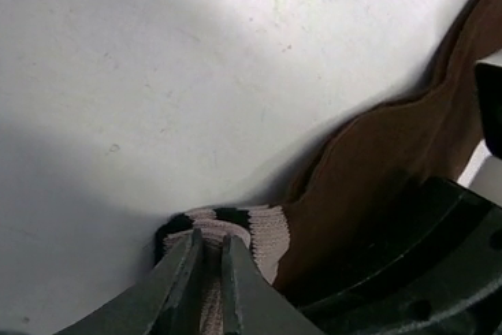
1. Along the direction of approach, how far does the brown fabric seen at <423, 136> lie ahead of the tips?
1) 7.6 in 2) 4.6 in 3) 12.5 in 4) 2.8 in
4
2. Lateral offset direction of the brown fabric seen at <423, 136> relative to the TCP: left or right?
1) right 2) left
1
